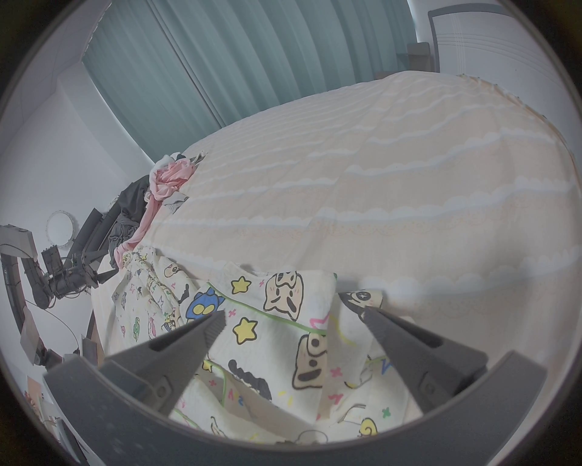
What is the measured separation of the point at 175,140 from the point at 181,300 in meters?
2.174

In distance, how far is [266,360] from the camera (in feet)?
0.294

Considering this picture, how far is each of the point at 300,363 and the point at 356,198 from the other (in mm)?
174

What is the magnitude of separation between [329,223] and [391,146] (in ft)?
0.541

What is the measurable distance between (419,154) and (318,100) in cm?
66.4

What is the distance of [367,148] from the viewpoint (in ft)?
0.722

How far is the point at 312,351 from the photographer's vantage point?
0.079 metres

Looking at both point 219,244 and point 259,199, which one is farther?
point 259,199

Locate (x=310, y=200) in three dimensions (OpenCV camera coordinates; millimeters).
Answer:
(27, -46, 215)

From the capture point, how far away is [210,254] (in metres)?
0.230

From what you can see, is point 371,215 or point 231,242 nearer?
point 371,215

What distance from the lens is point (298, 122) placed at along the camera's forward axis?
45.9cm

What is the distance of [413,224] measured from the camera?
0.131 metres

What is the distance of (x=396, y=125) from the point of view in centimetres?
21.2

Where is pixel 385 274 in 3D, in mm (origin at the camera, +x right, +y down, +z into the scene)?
(83, 36, 124)

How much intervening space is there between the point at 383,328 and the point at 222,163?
563mm

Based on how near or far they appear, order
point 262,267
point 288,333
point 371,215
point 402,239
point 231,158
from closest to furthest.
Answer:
1. point 288,333
2. point 402,239
3. point 371,215
4. point 262,267
5. point 231,158

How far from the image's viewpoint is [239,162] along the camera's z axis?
414 millimetres

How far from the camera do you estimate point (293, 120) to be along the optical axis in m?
0.492

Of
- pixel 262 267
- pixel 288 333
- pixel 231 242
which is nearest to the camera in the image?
pixel 288 333

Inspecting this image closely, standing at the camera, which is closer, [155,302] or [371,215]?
[371,215]

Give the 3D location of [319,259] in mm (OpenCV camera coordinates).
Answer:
(29, 27, 159)

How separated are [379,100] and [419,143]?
244mm
